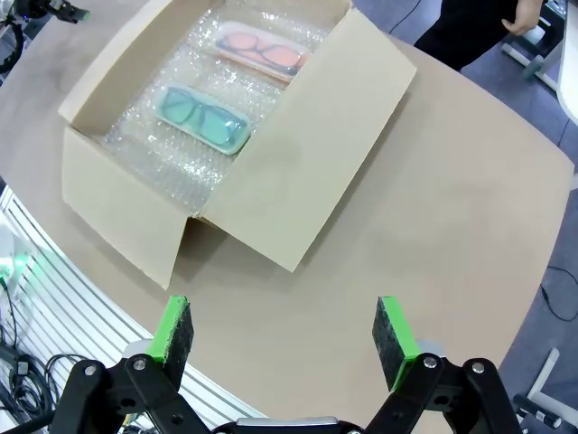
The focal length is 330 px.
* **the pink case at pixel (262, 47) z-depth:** 45 cm
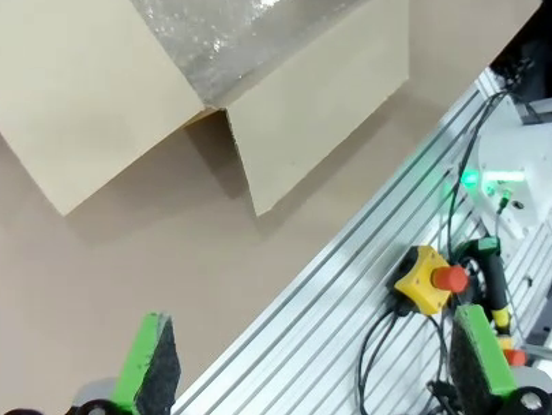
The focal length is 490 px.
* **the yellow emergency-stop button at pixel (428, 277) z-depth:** 69 cm
